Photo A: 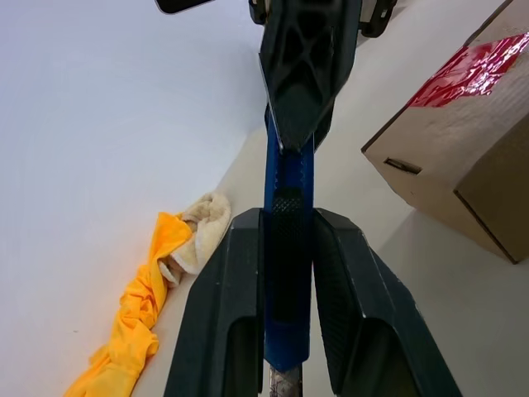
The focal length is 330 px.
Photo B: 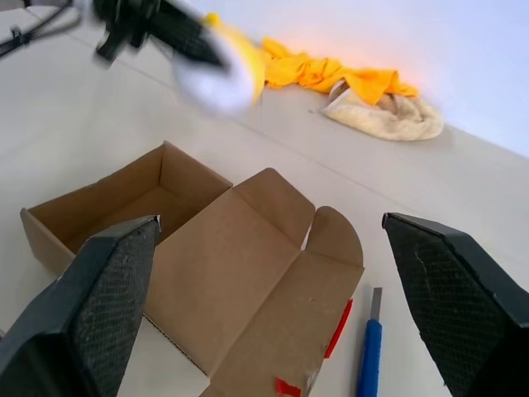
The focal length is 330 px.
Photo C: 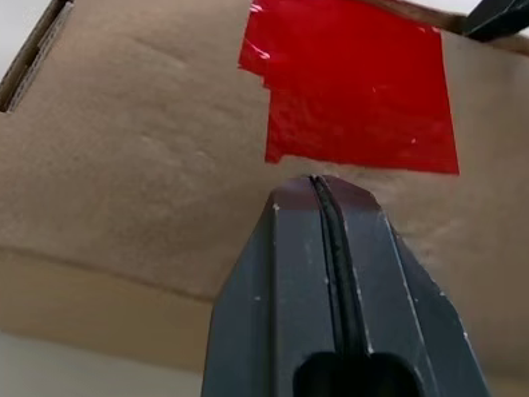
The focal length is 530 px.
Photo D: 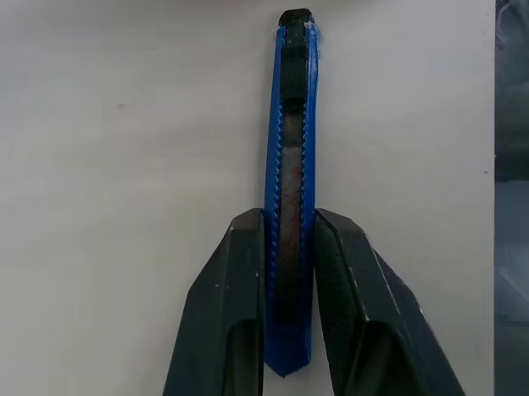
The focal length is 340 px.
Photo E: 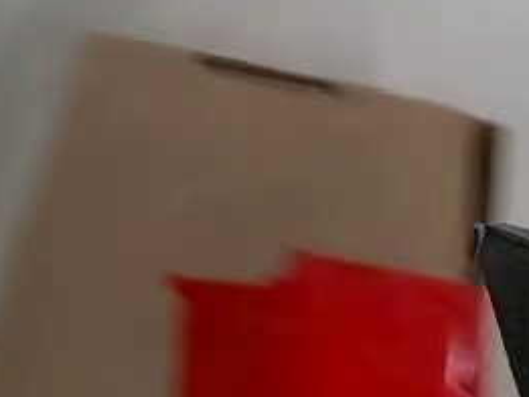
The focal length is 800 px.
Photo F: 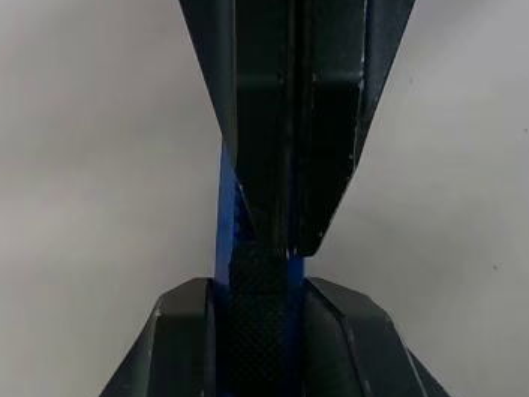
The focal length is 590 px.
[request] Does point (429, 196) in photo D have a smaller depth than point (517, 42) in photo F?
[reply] Yes
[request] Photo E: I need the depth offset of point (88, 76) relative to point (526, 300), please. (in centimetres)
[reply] 5.6 centimeters
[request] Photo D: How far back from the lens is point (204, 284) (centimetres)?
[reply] 6.7 centimeters
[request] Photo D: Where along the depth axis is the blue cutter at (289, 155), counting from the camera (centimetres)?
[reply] 10.1 centimeters
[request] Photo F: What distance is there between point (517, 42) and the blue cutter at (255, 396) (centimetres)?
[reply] 9.3 centimeters
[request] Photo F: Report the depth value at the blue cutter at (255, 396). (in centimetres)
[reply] 8.6 centimeters
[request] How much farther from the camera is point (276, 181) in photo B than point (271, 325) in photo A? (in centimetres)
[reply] 20.1 centimeters
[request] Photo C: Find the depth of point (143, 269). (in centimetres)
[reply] 9.0 centimeters
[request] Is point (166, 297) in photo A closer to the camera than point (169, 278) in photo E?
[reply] No
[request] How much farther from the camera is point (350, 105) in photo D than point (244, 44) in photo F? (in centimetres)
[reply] 3.9 centimeters
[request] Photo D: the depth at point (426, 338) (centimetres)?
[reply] 5.8 centimeters
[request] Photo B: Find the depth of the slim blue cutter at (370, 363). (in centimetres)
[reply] 26.3 centimeters
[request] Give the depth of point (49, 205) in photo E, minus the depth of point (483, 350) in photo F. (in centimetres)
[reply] 2.7 centimeters
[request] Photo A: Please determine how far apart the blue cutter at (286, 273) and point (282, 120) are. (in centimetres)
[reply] 4.2 centimeters
